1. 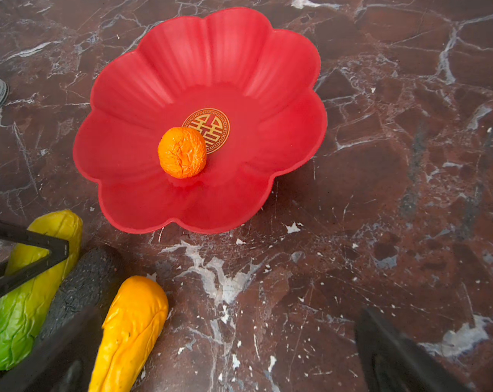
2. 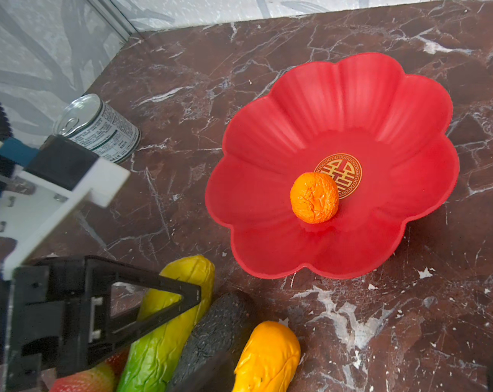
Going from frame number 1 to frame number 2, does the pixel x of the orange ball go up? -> yes
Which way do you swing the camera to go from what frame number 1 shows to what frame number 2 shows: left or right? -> left
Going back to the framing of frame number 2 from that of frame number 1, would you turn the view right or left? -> left
